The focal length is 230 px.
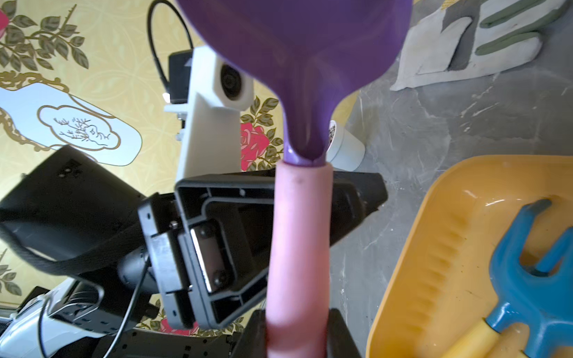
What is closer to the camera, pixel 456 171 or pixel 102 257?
pixel 102 257

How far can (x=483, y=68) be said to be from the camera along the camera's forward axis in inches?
12.35

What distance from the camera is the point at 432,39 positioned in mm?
415

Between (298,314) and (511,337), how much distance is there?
24.0 centimetres

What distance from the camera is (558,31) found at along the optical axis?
0.253 meters

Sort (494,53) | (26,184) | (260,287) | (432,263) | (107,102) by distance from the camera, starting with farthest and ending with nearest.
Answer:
(107,102) → (494,53) → (432,263) → (26,184) → (260,287)

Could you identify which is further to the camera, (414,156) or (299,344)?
(414,156)

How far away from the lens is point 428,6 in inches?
19.27

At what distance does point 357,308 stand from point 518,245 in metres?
0.237

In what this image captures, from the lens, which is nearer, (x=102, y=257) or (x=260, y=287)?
(x=260, y=287)

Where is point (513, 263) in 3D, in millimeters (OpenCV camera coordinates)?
(185, 65, 185)

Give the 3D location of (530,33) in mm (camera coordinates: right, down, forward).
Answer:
(281, -157, 271)

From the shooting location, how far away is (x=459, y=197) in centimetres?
25.5

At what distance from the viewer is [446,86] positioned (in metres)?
0.367

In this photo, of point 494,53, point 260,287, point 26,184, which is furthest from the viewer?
point 494,53

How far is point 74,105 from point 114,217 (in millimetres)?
527

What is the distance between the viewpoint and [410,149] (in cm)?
38.8

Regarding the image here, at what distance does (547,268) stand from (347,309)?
10.55 inches

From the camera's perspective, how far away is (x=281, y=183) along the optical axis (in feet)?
0.240

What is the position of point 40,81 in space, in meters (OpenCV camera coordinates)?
(-0.503, -0.185, 0.497)

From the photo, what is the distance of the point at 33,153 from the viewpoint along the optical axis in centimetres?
51.6

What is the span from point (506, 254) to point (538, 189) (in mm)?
64

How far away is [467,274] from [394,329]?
9.5cm
